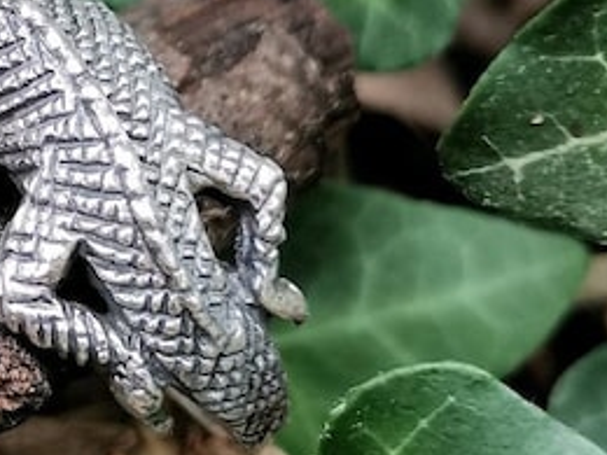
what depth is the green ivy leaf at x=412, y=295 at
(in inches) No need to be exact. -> 6 inches
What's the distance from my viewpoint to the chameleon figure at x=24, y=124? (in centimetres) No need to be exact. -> 12 centimetres
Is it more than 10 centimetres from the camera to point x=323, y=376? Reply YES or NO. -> YES
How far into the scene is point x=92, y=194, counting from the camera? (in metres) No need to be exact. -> 0.12 metres
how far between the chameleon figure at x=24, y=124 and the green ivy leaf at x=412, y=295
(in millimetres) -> 29 millimetres
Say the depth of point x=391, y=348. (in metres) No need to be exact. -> 0.14 metres
